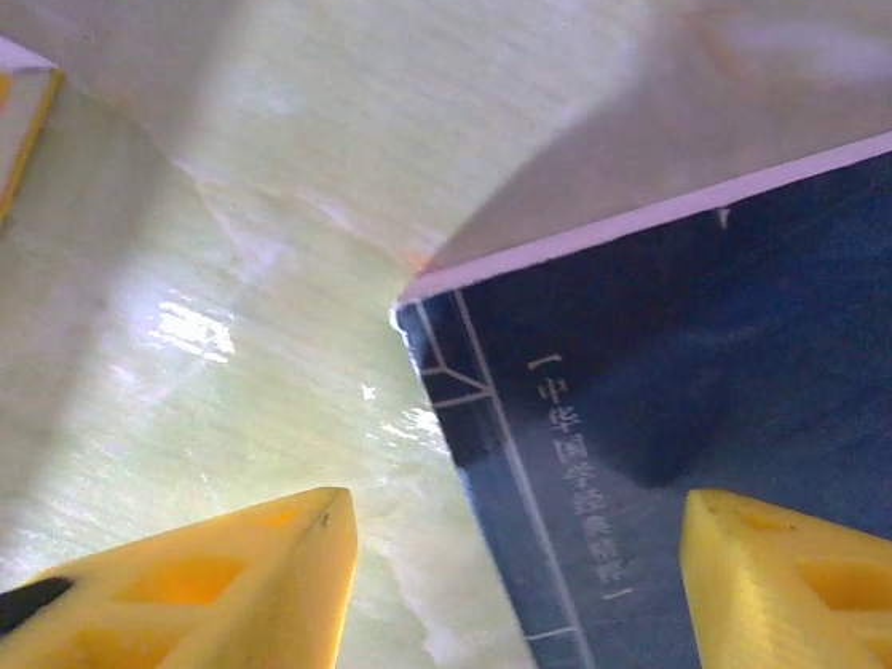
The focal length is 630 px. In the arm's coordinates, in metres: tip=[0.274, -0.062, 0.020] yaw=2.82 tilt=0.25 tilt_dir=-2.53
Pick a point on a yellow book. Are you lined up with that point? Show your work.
Yellow book: at (29, 79)
Where the gripper would land: (515, 473)
Error right in the picture ~ -0.060 m
Error up in the picture ~ 0.058 m
Picture right, in the arm's axes = (cos(yaw), sin(yaw)) = (cos(2.82), sin(2.82)) = (-0.949, 0.316)
Picture up, in the arm's axes = (-sin(yaw), cos(yaw)) = (-0.316, -0.949)
Move = error right * picture right + error up * picture up = -0.060 * (-0.949, 0.316) + 0.058 * (-0.316, -0.949) = (0.039, -0.074) m
New position = tip + move = (0.274, -0.062) + (0.039, -0.074) = (0.313, -0.136) m
Distance to move = sqrt(0.039**2 + (-0.074)**2) = 0.084 m
Lined up (within 0.02 m)? 0.084 >= 0.02, so no
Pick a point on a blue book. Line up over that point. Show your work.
Blue book: at (785, 334)
Where the gripper would land: (515, 473)
Error right in the picture ~ 0.040 m
Error up in the picture ~ 0.023 m
Picture right, in the arm's axes = (cos(yaw), sin(yaw)) = (cos(2.82), sin(2.82)) = (-0.949, 0.316)
Picture up, in the arm's axes = (-sin(yaw), cos(yaw)) = (-0.316, -0.949)
Move = error right * picture right + error up * picture up = 0.040 * (-0.949, 0.316) + 0.023 * (-0.316, -0.949) = (-0.045, -0.009) m
New position = tip + move = (0.274, -0.062) + (-0.045, -0.009) = (0.229, -0.071) m
Distance to move = sqrt((-0.045)**2 + (-0.009)**2) = 0.046 m
Lined up before the move (within 0.02 m)? 0.046 >= 0.02, so no
